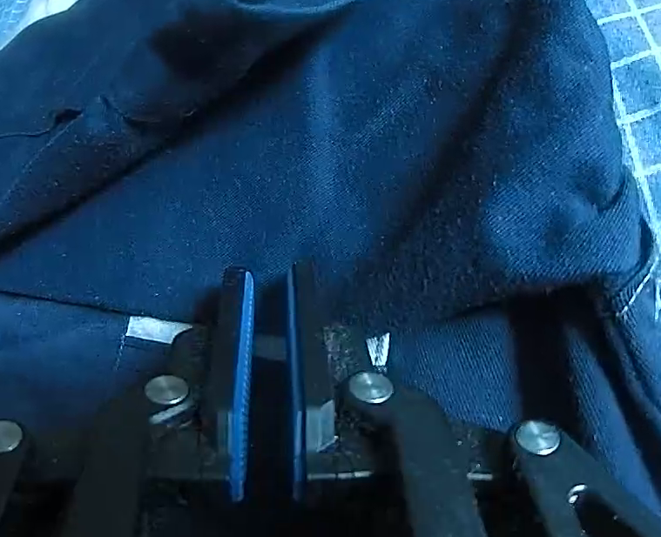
Would you say pixel (385, 313) or pixel (362, 489) is farther from the camera? Answer in a sentence.

That's pixel (385, 313).

Point to the navy garment.

(360, 92)

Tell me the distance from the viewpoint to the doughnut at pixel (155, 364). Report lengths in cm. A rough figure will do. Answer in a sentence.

I don't see any doughnut in this image.

In this image, which is closer: pixel (385, 466) or pixel (415, 283)? Answer in a sentence.

It's pixel (385, 466).

